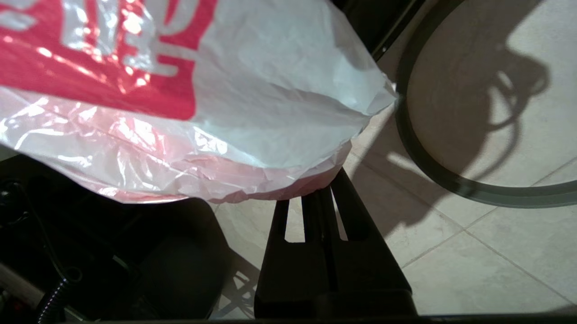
The z-distance from the camera to the spot at (544, 173) is 31.2 centimetres.
From where the picture was taken, the spot at (504, 63) is about 27.8 centimetres away.
Measured from the camera, the spot at (480, 53) is 28.2 centimetres away.
In camera coordinates, the spot at (418, 31) has a depth of 29.2 centimetres.
In this photo, of the spot at (551, 213) and the spot at (211, 227), the one closer to the camera is the spot at (551, 213).
